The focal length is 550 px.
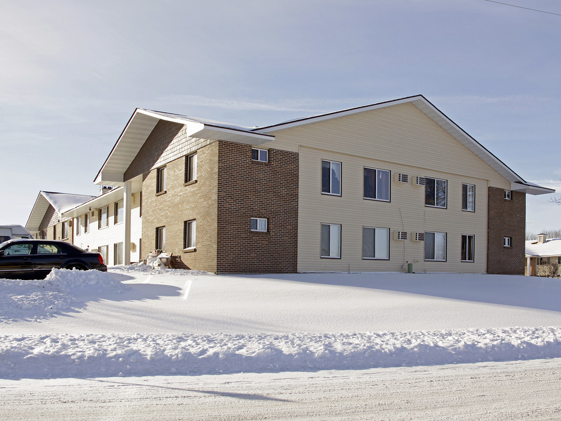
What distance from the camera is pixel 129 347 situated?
7.72 m

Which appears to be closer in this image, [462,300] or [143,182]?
[462,300]

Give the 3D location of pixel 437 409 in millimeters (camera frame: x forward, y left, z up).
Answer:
(5634, -1600, -2022)

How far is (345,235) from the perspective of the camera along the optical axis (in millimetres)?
21873

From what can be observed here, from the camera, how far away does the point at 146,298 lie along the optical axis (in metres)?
13.0

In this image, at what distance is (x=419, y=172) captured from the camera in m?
24.4

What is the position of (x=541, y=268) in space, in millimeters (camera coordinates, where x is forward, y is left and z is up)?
(59338, -27990, -6234)

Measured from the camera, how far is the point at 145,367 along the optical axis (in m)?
7.12

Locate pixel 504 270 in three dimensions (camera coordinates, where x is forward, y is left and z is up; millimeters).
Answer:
(27576, -11147, -2986)

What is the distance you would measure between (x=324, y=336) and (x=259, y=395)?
10.6 ft

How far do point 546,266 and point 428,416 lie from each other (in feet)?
197

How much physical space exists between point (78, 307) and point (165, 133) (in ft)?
43.3

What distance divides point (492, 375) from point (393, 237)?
1624cm

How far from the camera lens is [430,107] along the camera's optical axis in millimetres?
24223

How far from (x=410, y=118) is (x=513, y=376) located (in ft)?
60.5

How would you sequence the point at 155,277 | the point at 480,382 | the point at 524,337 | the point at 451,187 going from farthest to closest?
the point at 451,187 > the point at 155,277 > the point at 524,337 > the point at 480,382

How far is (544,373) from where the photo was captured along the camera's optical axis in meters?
7.37

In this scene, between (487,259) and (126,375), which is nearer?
(126,375)

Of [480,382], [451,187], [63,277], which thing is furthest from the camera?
[451,187]

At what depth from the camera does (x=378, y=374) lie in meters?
7.14

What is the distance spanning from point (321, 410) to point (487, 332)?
5.57 meters

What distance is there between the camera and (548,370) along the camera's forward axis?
299 inches

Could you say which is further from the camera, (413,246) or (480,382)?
(413,246)
